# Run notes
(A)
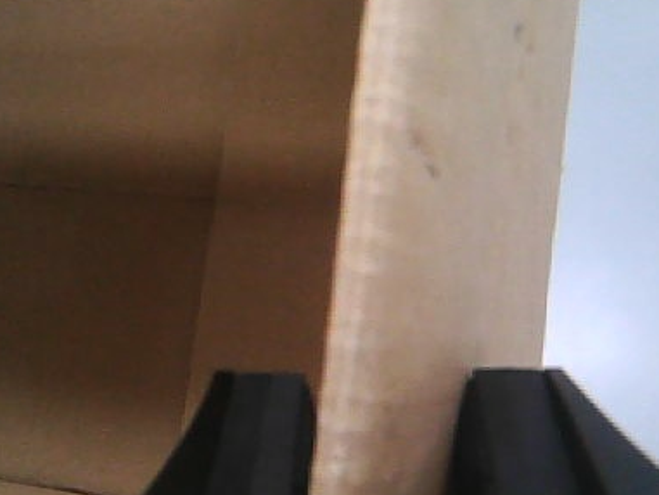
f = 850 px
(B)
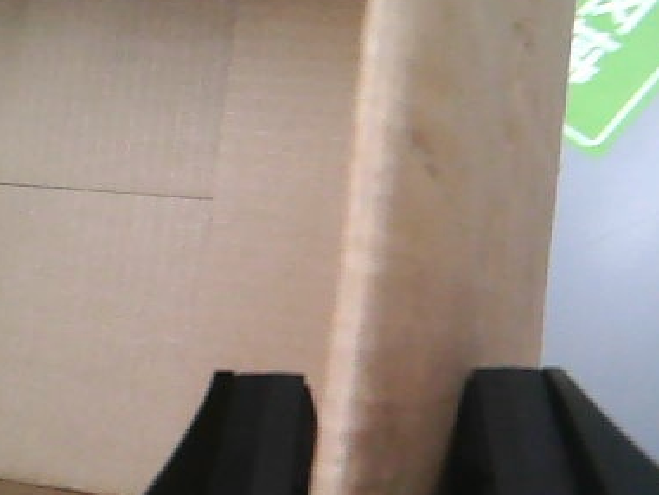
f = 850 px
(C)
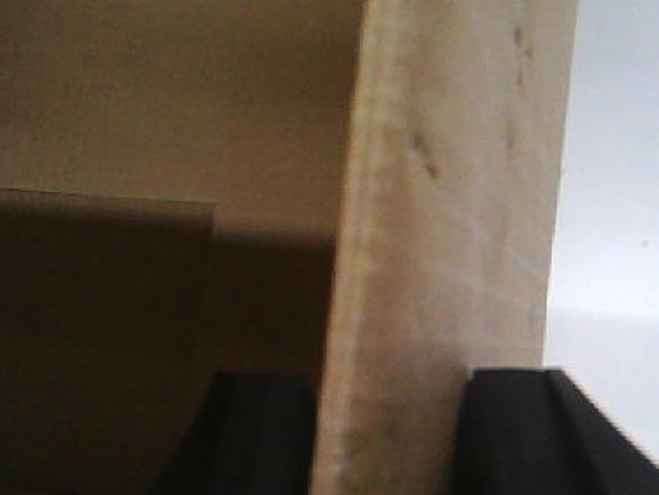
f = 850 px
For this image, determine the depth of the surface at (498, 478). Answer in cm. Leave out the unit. 8.6
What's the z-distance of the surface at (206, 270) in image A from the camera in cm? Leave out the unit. 37.4
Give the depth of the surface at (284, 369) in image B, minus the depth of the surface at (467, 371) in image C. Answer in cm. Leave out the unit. 20.5
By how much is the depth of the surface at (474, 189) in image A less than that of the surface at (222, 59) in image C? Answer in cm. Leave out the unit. 26.2
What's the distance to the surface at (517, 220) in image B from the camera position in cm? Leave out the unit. 15.7
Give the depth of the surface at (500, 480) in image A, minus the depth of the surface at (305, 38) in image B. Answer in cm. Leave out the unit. -26.6
